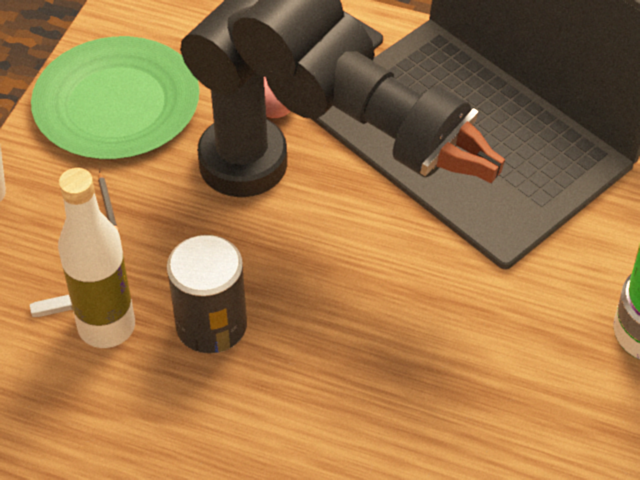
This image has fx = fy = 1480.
<question>Nearer to camera: pixel (42, 84), or the bottle located at (93, 265)?</question>
<answer>The closer one is the bottle located at (93, 265).</answer>
<question>What's the range from the camera to the pencil located at (107, 200), in m? No need to be exact.</question>
<answer>Maybe 1.6 m.</answer>
<question>How far does the can located at (207, 293) lie from the point of view of this shot, in m? No need to be exact.</question>
<answer>Roughly 1.4 m from the viewpoint.</answer>
<question>how far away is the USB stick located at (51, 306) from the camera in this shot
Measure in m. No need to be exact.</question>
<answer>It's about 1.5 m away.</answer>
<question>Judging from the image, how far is the pencil located at (107, 200) from the bottle located at (93, 265), in m? No need to be exact.</question>
<answer>They're about 0.2 m apart.</answer>
<question>At what distance from the camera does pixel (481, 31) appear, in m? No need to be exact.</question>
<answer>Its depth is about 1.7 m.</answer>
